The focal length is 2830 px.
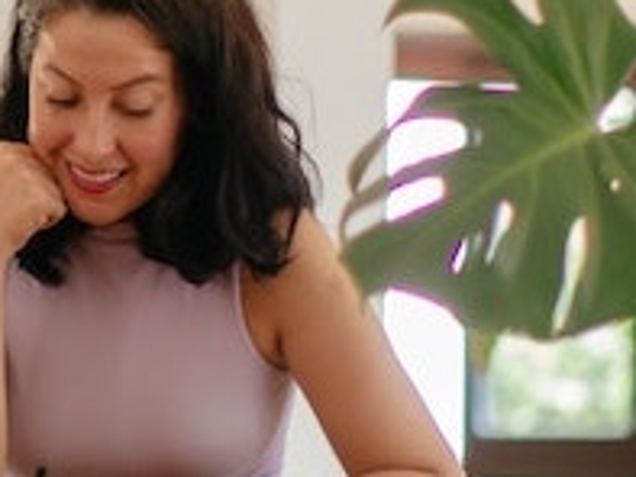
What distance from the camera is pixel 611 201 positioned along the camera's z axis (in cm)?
175

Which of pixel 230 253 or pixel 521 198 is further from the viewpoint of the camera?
pixel 230 253

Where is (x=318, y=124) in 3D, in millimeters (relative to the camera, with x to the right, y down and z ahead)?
(-1, -147, 3678)

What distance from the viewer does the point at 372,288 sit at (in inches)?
65.3

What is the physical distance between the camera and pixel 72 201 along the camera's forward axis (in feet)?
7.82

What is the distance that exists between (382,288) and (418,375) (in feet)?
22.7

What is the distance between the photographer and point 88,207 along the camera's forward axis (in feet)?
7.81

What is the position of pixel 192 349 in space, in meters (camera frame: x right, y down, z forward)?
(-0.11, 0.10, 2.43)

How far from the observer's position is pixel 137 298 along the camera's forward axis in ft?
8.02

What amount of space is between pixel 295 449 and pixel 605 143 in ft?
6.32

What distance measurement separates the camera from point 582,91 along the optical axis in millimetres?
1765

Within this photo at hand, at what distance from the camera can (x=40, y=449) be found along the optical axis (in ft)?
7.91

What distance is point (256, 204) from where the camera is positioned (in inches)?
96.0

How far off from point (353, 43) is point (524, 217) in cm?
195

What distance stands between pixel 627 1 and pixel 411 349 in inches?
48.3

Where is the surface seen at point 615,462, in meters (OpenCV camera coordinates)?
(0.86, 0.65, 8.36)

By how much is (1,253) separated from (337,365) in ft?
0.98

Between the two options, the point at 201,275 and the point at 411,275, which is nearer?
the point at 411,275

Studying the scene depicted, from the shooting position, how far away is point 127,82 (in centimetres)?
233
